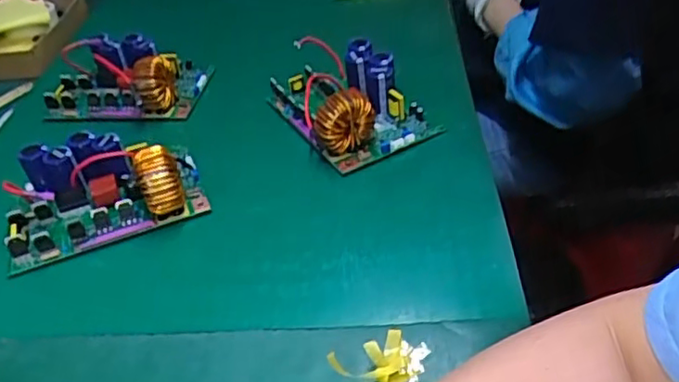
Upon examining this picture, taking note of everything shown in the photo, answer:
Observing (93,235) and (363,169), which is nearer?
(93,235)

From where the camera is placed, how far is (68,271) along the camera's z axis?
22.76 inches

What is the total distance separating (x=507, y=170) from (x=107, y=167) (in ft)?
1.86

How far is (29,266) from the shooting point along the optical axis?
0.58 m

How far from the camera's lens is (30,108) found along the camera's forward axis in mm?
800

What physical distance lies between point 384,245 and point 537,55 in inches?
13.51

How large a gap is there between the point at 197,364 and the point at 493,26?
0.60m

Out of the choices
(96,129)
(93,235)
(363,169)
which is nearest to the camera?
(93,235)

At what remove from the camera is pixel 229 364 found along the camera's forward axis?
0.49 metres

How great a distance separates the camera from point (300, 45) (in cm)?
75.2

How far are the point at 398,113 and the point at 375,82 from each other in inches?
2.12

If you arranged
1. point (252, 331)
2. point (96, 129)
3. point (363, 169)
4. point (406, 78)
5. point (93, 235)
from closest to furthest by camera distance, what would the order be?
point (252, 331) < point (93, 235) < point (363, 169) < point (96, 129) < point (406, 78)

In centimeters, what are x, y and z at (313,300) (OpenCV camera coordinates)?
(-2.2, 9.4, 53.6)

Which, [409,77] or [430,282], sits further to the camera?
[409,77]

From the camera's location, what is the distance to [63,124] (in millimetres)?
773

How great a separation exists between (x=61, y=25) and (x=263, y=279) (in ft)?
2.01

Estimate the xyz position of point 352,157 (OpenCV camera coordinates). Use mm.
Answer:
(14, -36, 671)

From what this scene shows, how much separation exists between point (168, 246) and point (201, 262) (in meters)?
0.04

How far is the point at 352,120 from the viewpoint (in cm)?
65.1

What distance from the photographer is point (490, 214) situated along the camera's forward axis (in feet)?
1.94

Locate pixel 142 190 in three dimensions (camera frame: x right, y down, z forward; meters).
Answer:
(-0.185, 0.000, 0.591)

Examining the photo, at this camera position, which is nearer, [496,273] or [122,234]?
[496,273]

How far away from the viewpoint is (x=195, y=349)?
1.647ft
